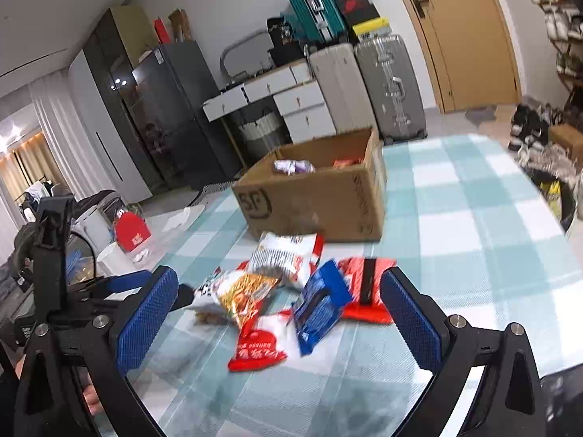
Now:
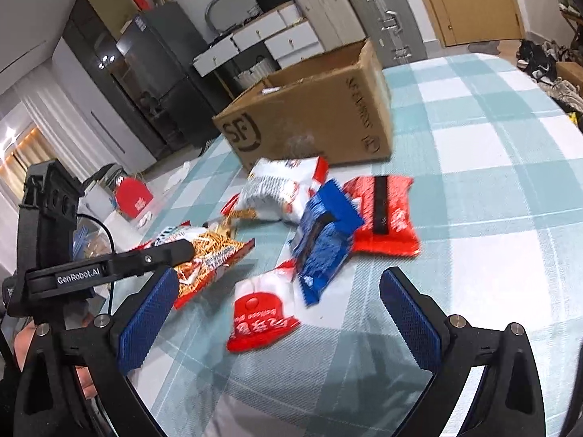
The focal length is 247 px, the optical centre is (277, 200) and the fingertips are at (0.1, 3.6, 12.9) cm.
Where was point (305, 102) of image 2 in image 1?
[315, 189]
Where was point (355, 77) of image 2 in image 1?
[360, 175]
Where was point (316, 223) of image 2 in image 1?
[316, 294]
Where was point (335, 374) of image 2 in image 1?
[323, 408]
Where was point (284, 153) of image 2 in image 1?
[290, 226]
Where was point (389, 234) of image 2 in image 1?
[372, 306]
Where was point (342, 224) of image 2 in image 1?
[336, 297]
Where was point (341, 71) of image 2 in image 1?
[349, 168]
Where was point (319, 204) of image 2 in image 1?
[319, 279]
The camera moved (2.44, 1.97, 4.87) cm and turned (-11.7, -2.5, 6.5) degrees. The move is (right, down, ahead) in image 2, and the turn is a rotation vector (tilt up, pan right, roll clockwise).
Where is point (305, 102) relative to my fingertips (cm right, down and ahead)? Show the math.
Match in image 1: (315, 189)
Lens distortion: too large to triangulate
Depth by eye ≈ 23.0 cm
Right of the camera ≈ 2.8 cm
Down from the camera ≈ -9.6 cm
Offset = (right, down, depth) - fingertips = (2.8, -9.6, 23.0) - (0.1, 3.6, 12.9) = (2.7, -13.2, 10.1) cm
Would the fingertips close on that exact spot? no
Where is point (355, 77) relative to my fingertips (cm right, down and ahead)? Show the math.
Match in image 1: (360, 175)
Lens distortion: too large to triangulate
Depth by eye ≈ 19.0 cm
Right of the camera ≈ 6.9 cm
Down from the camera ≈ -10.8 cm
Offset = (right, down, depth) - fingertips = (6.9, -10.8, 19.0) - (0.1, 3.6, 12.9) = (6.8, -14.4, 6.1) cm
Would the fingertips close on that exact spot? no
